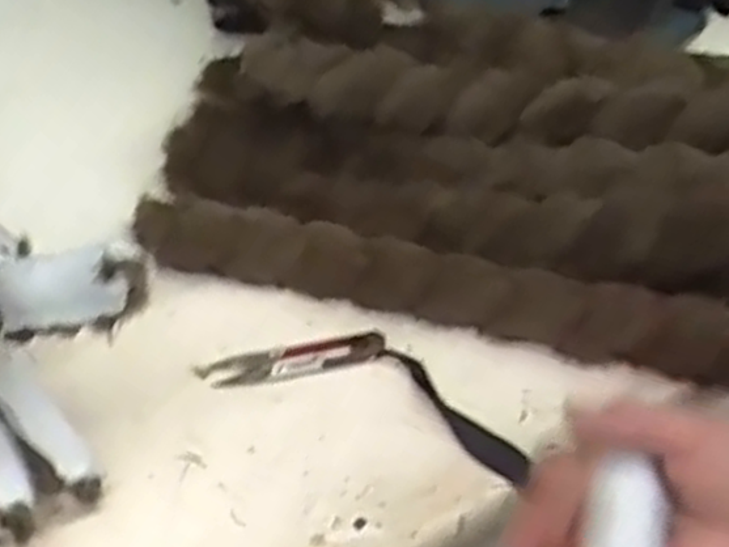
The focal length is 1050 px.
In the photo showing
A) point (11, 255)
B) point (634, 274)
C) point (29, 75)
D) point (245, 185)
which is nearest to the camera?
point (11, 255)

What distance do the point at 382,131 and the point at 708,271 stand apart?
0.216 metres

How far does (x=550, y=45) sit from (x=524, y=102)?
37 mm

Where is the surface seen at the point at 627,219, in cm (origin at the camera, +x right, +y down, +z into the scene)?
(14.4, -2.9, 58.2)

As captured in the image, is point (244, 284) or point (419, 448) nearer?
point (419, 448)

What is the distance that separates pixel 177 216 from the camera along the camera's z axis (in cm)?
64.6

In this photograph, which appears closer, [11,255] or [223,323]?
[11,255]

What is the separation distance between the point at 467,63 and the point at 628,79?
96 mm

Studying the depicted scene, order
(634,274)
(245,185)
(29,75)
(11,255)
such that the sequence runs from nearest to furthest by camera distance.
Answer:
(11,255) → (634,274) → (245,185) → (29,75)

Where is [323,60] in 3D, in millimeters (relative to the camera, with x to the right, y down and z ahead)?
(-26, -134, 669)

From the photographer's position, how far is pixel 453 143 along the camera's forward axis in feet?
2.098

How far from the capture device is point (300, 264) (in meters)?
0.626

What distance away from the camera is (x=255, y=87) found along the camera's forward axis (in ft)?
2.188

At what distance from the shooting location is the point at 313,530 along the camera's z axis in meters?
0.517

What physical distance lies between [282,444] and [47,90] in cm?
53.7

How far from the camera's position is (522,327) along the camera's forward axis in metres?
0.588

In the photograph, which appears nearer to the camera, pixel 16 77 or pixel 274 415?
pixel 274 415

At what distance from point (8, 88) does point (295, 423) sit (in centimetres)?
55.2

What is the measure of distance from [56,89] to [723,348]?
650 mm

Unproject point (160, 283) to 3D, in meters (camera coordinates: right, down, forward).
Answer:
(-0.127, 0.006, 0.642)

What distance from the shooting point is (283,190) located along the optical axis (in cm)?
68.2

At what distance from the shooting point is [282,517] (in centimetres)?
52.4

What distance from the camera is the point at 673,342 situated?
1.852 feet
